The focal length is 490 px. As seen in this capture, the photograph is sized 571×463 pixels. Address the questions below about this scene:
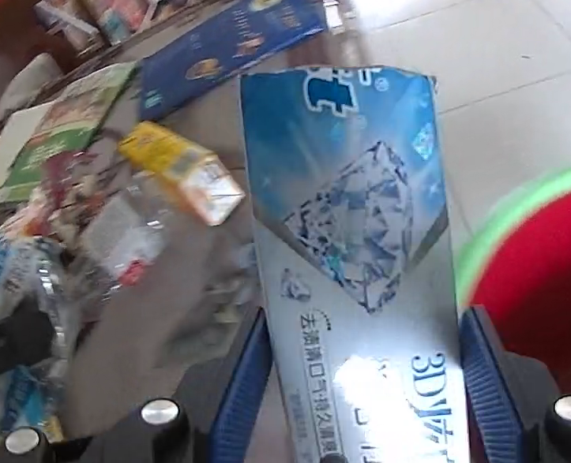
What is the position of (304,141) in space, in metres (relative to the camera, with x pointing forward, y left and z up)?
(0.108, -0.004, 0.020)

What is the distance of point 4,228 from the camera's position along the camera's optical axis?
518mm

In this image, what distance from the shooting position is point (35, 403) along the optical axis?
0.165 metres

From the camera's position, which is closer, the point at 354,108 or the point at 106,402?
the point at 354,108

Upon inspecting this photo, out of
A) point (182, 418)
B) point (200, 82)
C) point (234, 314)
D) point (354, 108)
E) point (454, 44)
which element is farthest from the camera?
point (454, 44)

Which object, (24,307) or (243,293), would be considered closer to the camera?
(24,307)

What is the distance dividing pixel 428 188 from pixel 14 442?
10.5 cm

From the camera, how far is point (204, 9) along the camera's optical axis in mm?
711

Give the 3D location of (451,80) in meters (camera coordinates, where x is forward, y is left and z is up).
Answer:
(1.434, -0.521, 0.482)

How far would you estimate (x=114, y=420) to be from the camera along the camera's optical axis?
0.348 meters

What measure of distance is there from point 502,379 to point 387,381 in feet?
0.109

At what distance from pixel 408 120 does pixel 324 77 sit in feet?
0.072

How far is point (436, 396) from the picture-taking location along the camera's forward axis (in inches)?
4.43

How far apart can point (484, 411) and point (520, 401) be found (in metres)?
0.016

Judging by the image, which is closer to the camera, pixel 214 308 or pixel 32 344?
pixel 32 344

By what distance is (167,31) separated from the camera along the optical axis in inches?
28.51

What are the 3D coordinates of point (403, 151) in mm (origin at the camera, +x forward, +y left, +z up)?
(109, -27, 19)

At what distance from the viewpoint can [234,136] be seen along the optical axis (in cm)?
47.5

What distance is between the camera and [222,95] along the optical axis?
529mm

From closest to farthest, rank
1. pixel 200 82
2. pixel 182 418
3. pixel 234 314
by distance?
pixel 182 418, pixel 234 314, pixel 200 82

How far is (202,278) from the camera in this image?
0.388 meters

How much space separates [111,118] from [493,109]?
3.600 ft

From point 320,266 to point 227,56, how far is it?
507mm
